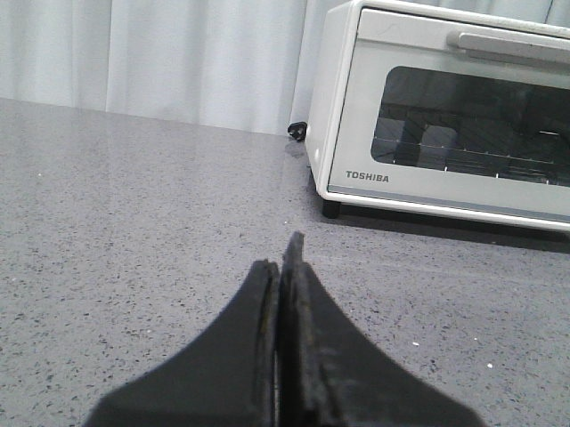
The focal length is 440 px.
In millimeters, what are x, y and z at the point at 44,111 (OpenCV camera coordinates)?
(-386, -131, 703)

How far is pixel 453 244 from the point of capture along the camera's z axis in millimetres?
426

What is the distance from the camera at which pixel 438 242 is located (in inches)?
16.74

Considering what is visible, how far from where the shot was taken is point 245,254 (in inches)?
13.70

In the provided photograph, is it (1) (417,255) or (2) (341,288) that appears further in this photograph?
(1) (417,255)

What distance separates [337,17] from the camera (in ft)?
1.450

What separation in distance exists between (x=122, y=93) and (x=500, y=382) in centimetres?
69.4

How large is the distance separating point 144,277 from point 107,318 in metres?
0.048

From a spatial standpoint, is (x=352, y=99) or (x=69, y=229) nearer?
(x=69, y=229)

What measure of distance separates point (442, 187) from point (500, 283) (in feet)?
0.326

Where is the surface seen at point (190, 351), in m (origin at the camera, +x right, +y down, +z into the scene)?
(-0.016, 0.026, 0.073)

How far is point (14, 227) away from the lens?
34.0 centimetres

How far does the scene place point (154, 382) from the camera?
6.1 centimetres

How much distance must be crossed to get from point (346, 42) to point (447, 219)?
21.2 cm

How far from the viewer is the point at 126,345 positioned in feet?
0.772

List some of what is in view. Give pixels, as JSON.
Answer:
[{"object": "oven", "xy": [445, 116]}]

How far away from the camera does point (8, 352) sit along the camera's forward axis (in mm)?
219

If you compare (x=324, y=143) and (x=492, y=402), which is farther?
(x=324, y=143)
